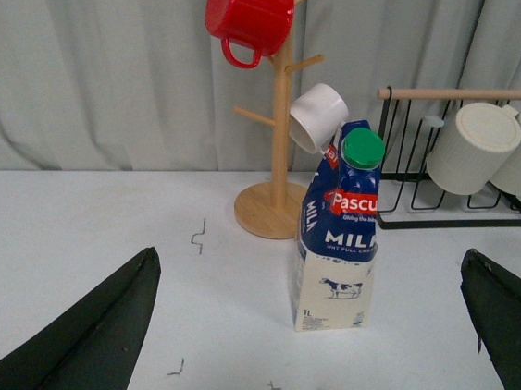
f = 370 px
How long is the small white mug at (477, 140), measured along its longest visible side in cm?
12.6
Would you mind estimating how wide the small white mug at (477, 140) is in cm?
8.0
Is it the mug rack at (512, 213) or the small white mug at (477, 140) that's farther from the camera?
mug rack
